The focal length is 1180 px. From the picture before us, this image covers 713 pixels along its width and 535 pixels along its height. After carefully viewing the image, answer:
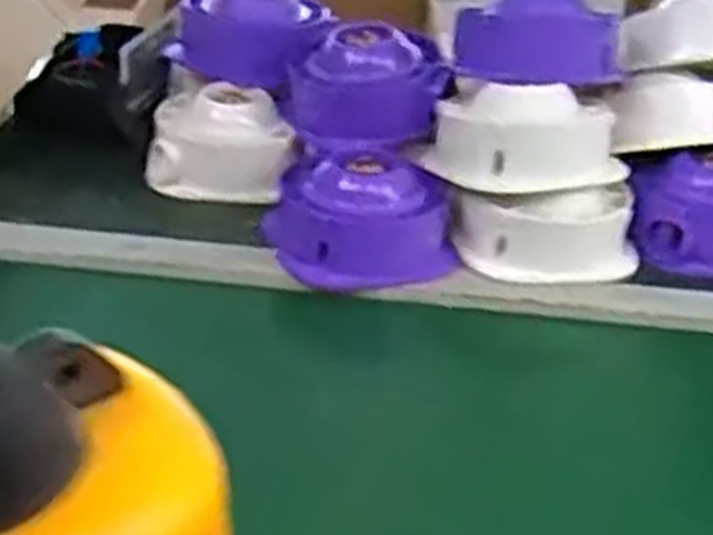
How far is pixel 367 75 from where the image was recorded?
965 millimetres

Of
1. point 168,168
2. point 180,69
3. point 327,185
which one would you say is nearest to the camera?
point 327,185

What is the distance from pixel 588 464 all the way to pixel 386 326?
9.16 inches

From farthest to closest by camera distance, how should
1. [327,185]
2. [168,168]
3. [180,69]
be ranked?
[180,69] → [168,168] → [327,185]

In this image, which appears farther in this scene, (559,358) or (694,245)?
(559,358)

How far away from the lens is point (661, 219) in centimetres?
92.5

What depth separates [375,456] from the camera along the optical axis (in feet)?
3.493

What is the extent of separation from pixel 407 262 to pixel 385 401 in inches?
7.79

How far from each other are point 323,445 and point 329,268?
0.223 meters

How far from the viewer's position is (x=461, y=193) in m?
0.900

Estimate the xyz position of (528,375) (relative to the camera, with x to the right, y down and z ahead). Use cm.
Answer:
(15.2, 9.6, 107.5)

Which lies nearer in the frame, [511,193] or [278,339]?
[511,193]

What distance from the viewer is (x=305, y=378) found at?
3.335 ft

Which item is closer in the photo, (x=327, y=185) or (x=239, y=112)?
(x=327, y=185)

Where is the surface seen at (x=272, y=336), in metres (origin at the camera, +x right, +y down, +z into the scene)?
(-0.071, 0.058, 0.990)

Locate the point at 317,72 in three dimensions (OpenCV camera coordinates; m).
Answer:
(-0.033, -0.161, 0.971)

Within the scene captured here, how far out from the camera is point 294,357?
1.006m

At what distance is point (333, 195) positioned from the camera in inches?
34.40

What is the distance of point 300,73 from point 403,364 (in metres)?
0.269

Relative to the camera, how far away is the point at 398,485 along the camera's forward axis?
107.9cm

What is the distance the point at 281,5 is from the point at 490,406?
40.8 cm

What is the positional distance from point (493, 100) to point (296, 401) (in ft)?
1.009

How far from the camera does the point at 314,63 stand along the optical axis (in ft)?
3.196
